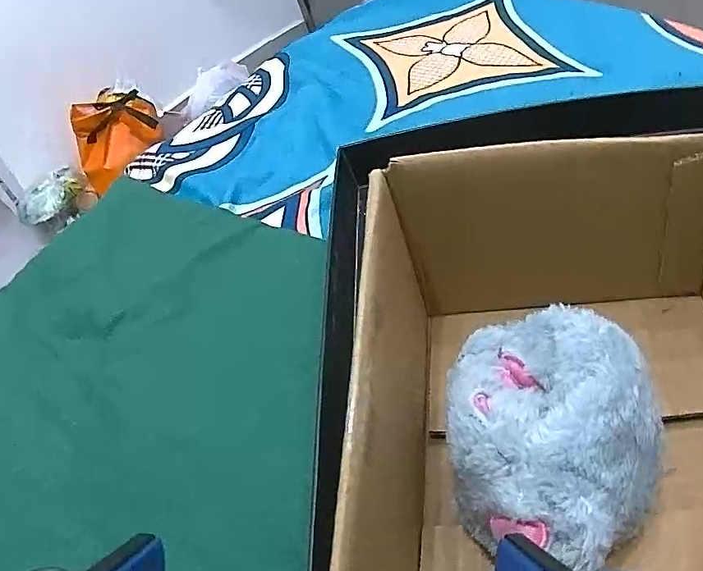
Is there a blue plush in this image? Yes.
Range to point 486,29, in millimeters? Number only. 501
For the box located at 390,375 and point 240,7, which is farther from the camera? point 240,7
